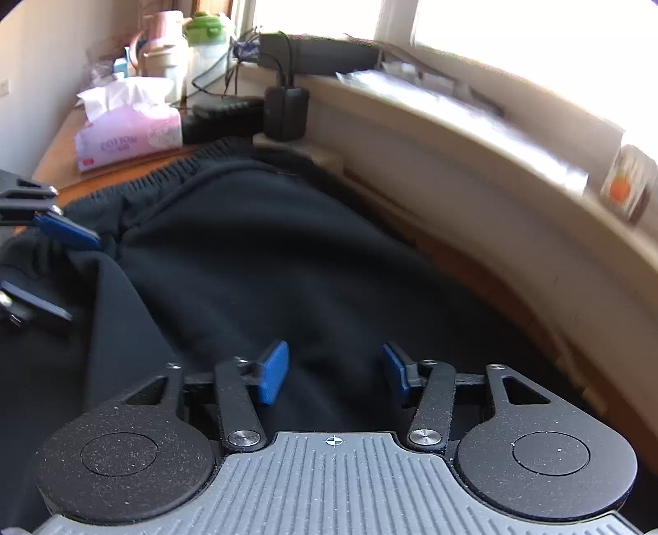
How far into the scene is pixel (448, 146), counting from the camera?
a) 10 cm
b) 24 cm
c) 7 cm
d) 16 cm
b) 24 cm
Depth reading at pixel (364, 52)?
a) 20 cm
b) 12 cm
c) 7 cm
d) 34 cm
d) 34 cm
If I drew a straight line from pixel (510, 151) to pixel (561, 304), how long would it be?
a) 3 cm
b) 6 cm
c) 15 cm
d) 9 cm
c) 15 cm
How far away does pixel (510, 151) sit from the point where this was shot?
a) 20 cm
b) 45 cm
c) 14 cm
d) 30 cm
a) 20 cm
